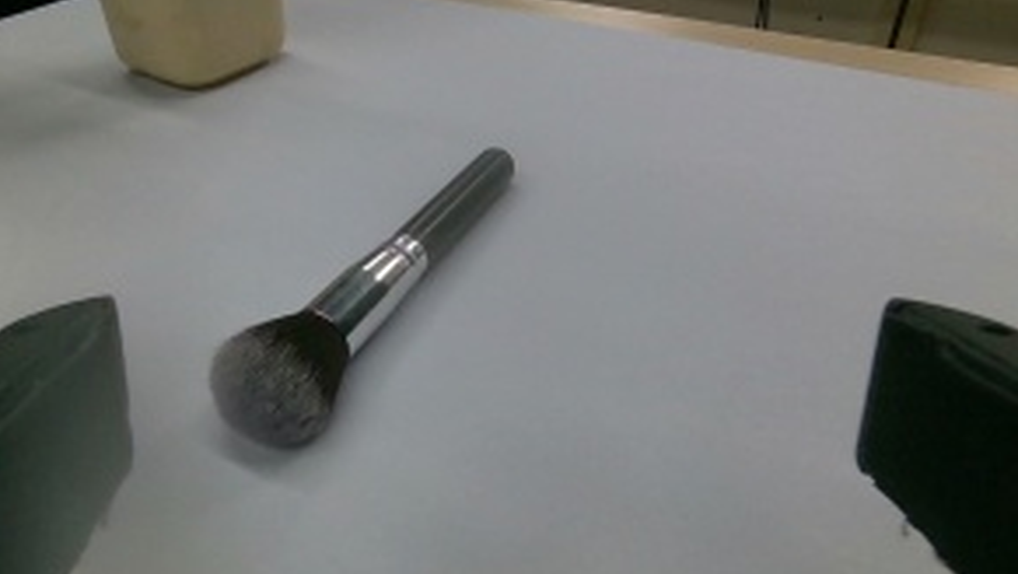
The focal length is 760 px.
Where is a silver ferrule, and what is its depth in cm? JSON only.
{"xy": [369, 288], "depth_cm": 23.8}
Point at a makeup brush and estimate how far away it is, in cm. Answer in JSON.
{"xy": [281, 365], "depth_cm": 20.0}
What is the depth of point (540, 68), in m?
0.421
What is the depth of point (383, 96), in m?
0.400
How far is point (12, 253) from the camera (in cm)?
29.5
